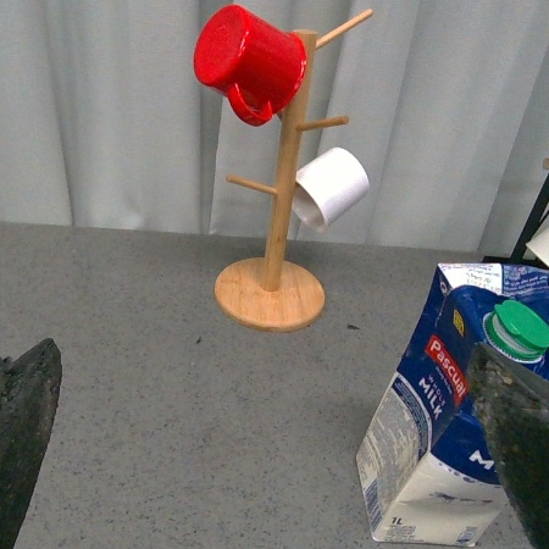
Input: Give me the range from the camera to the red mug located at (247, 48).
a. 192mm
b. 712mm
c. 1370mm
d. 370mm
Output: d.
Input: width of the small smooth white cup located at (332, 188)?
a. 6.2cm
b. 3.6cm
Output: a.
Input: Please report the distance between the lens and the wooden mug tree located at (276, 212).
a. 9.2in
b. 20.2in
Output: b.
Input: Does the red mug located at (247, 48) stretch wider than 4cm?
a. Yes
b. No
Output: a.
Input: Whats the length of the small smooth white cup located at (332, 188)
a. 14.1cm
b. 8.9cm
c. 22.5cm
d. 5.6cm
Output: b.
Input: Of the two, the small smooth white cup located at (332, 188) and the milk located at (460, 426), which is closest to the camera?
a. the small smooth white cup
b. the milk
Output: b.
